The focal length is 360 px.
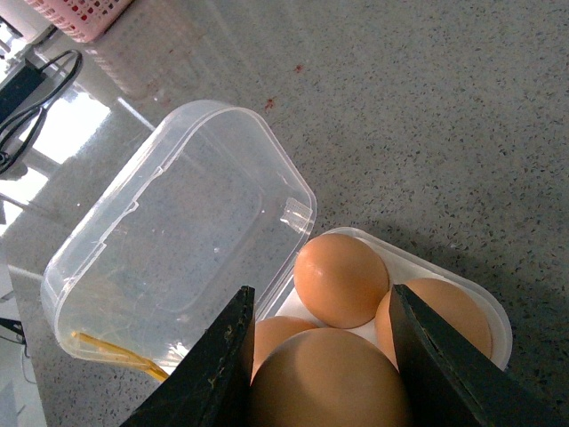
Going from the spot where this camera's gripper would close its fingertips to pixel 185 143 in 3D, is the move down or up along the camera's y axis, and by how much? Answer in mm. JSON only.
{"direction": "up", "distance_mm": 47}

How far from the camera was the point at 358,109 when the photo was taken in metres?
0.275

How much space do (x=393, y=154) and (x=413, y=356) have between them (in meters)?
0.177

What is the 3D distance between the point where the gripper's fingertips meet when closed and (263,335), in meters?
0.062

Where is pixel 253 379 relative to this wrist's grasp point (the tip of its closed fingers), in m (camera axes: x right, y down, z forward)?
(-0.015, 0.016, -0.016)

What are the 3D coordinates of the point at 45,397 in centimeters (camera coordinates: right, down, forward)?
(-20.3, 15.2, 29.7)

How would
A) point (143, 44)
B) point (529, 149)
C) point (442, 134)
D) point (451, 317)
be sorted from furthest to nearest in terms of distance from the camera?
point (143, 44) → point (442, 134) → point (529, 149) → point (451, 317)

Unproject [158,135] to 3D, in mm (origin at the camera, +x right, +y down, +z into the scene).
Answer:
(-42, -27, 116)

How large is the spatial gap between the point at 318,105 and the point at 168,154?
0.216 m

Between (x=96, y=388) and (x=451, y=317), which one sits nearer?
(x=451, y=317)

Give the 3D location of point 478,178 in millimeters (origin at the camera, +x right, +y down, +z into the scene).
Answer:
(108, -22, 196)

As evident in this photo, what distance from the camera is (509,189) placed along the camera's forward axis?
0.184 meters

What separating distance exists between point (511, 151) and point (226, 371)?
0.644ft

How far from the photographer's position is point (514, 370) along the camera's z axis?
0.483 ft

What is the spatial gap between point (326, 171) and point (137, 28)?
26.28 inches

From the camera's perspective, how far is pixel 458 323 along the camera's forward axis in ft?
0.392

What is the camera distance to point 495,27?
0.241m

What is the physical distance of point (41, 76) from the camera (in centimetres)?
87.4

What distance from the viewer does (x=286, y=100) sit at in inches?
13.15

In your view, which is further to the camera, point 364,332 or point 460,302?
point 364,332

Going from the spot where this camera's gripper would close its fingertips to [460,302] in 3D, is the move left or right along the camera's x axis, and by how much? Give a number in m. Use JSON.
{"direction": "right", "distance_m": 0.054}

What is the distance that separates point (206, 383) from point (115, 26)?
972mm

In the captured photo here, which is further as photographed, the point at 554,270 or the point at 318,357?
the point at 554,270

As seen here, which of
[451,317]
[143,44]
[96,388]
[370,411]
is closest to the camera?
[370,411]

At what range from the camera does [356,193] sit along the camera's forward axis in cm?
23.7

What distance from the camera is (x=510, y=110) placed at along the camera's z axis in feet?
0.673

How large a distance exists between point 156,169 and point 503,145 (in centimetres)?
18.6
